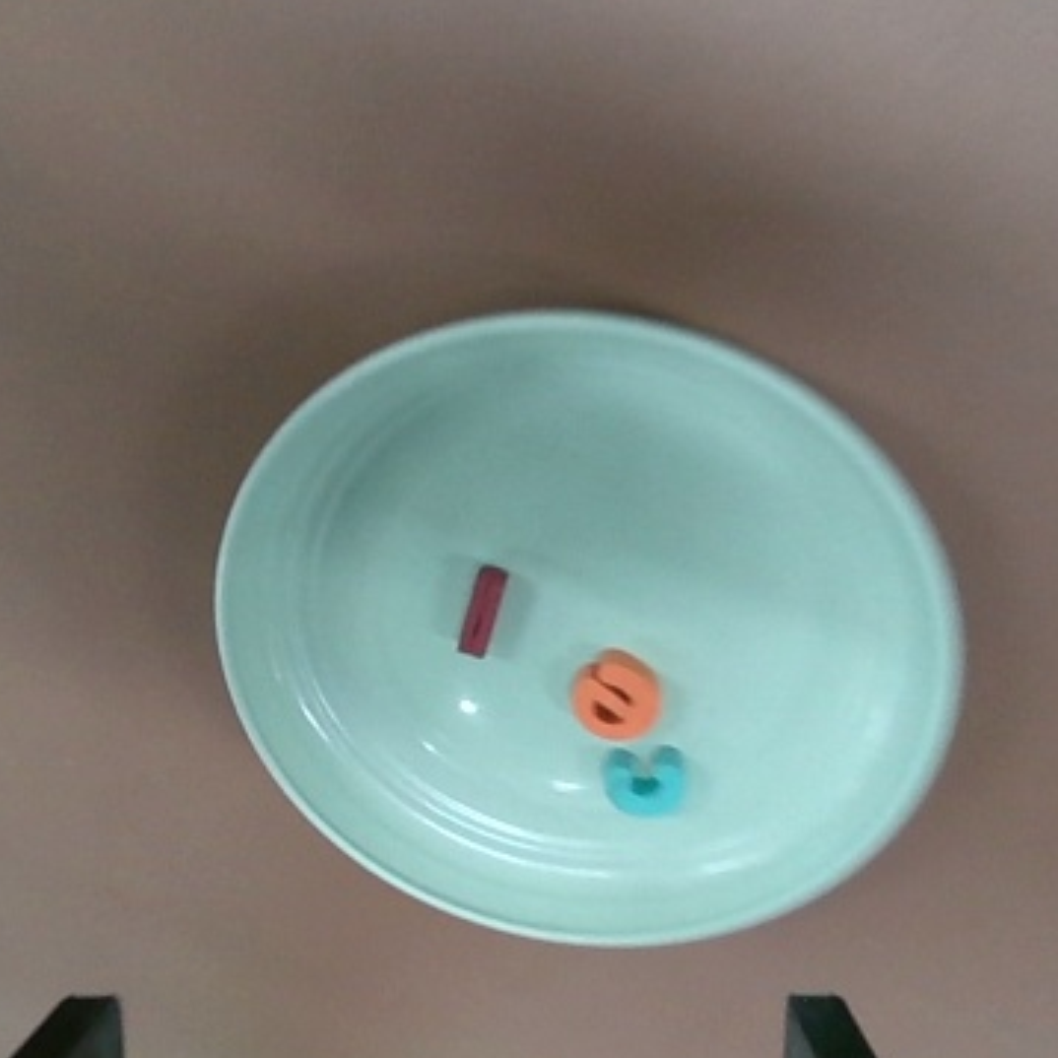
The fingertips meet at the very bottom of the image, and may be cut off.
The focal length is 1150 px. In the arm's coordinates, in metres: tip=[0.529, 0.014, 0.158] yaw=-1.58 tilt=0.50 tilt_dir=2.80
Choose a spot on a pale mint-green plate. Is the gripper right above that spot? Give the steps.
Pale mint-green plate: pixel (681, 509)
Going straight down, the gripper lands at: (597, 496)
Gap right in the picture: about 0.022 m
Gap up in the picture: about -0.002 m
Picture right, in the arm's axes = (cos(yaw), sin(yaw)) = (cos(-1.58), sin(-1.58)) = (-0.009, -1.000)
Picture up, in the arm's axes = (-sin(yaw), cos(yaw)) = (1.000, -0.009)
Move = gap right * picture right + gap up * picture up = 0.022 * (-0.009, -1.000) + (-0.002) * (1.000, -0.009) = (-0.002, -0.022) m
New position = tip + move = (0.529, 0.014) + (-0.002, -0.022) = (0.527, -0.008) m
Length of the move = sqrt((-0.002)^2 + (-0.022)^2) = 0.022 m
Lined up (within 0.02 m)? 0.022 >= 0.02, so no
